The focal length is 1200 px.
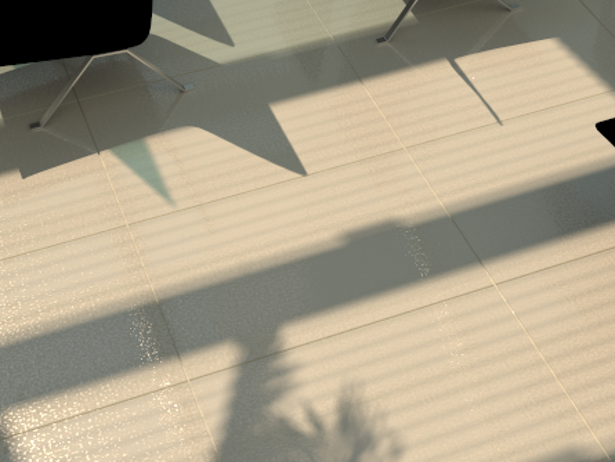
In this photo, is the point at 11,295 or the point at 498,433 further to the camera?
the point at 11,295

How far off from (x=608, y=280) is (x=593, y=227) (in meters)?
0.27

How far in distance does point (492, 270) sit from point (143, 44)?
2.02m

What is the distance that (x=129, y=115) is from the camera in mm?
5079

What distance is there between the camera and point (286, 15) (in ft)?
18.2

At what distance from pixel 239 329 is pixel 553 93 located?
1.78 m

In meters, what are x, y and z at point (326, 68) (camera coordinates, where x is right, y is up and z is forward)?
(0.09, 0.69, 5.24)

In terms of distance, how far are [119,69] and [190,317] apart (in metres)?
1.51

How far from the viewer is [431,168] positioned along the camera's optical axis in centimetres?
474

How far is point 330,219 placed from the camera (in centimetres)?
456

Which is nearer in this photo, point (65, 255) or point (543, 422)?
point (543, 422)

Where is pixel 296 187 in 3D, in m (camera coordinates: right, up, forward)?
(-0.04, 0.16, 4.70)

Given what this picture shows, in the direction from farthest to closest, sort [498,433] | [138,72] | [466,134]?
[138,72] > [466,134] > [498,433]

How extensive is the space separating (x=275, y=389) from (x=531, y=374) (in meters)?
0.85

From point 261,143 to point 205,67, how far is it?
584 millimetres

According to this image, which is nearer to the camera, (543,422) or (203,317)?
(543,422)

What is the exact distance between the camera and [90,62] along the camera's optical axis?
536 centimetres

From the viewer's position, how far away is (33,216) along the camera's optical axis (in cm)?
466

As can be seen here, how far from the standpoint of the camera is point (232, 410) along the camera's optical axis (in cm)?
392

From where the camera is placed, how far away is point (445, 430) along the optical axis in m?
3.80

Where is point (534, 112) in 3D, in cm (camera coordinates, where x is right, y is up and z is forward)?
(93, 48, 496)

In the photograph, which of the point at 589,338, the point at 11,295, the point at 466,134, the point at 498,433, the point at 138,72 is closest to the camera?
the point at 498,433

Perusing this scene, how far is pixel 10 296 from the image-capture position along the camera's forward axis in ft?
14.3
